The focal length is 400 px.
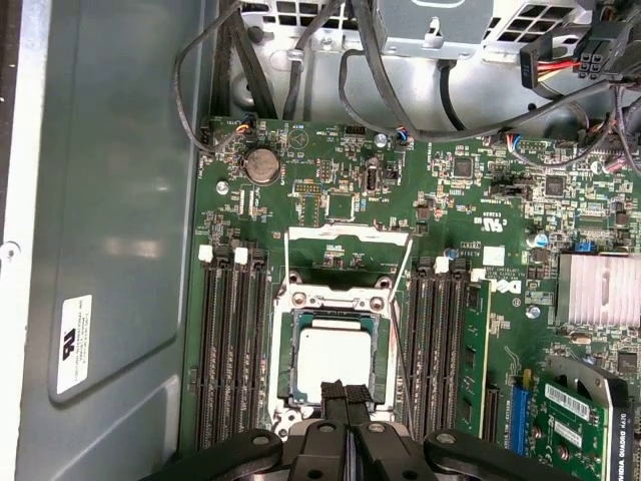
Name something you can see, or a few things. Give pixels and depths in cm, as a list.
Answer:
- cpu cover (350, 233): 24.1 cm
- case wall (101, 200): 14.3 cm

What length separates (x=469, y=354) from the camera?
0.227 meters

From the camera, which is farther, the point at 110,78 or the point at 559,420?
the point at 559,420

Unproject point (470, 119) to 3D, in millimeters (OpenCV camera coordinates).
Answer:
(98, -83, 258)

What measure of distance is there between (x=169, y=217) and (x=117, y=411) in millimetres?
97

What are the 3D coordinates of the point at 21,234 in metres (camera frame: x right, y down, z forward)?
(-0.071, -0.003, 0.093)

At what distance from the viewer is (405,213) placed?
0.243 metres

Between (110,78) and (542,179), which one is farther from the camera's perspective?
(542,179)

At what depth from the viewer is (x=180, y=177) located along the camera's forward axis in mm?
223

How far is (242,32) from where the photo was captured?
9.69 inches

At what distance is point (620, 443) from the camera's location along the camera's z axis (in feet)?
0.561

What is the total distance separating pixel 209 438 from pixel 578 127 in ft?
1.012

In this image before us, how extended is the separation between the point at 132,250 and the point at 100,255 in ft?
0.084

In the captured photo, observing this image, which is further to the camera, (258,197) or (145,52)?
(258,197)

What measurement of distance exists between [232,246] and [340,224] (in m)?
0.066

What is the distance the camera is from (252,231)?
9.53 inches

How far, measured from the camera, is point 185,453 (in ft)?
0.786

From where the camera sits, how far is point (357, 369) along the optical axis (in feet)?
0.761
